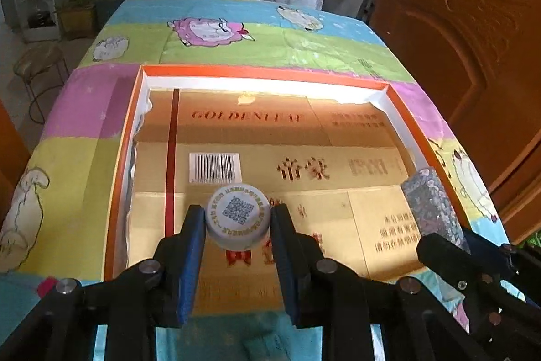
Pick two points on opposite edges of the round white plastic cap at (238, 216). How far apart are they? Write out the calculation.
Physical size ~ 3.1 cm
Endpoints: (238, 183), (238, 252)
Size in pixels = 252 - 183 = 69 px
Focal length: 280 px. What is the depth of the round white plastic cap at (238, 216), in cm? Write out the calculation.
Depth = focal length * physical size / size in pixels = 280 * 3.1 / 69 = 12.6 cm
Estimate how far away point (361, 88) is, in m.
0.32
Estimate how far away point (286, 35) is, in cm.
43.0
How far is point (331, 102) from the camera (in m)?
0.32
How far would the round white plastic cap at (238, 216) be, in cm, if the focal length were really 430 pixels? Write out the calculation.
Depth = focal length * physical size / size in pixels = 430 * 3.1 / 69 = 19.3 cm
